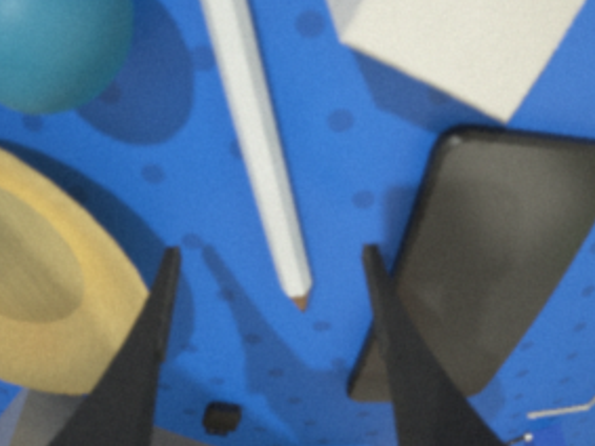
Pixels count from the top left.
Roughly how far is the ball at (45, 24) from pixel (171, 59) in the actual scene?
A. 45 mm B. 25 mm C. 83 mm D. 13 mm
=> A.
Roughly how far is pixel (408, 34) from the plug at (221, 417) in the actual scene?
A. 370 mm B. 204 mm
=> B.
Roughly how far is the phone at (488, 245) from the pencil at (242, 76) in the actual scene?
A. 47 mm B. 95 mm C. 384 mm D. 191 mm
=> B.
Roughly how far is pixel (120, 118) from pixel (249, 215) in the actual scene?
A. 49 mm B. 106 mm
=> A.
